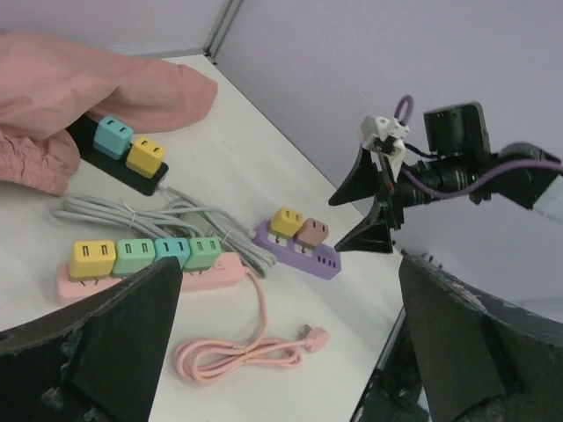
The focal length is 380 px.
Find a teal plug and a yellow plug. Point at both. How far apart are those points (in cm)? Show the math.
Teal plug: at (204, 245), depth ≈ 47.1 cm
Yellow plug: at (147, 153), depth ≈ 50.7 cm
Difference across the image ≈ 14.7 cm
Depth difference = 50.7 - 47.1 = 3.6 cm
Distance = sqrt(difference across the image^2 + depth difference^2) = sqrt(14.7^2 + 3.6^2) = 15.1 cm
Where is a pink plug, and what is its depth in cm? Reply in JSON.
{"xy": [315, 338], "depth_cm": 53.4}
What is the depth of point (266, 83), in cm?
91.8
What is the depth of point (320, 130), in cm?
90.2
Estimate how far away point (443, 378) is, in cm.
10.4
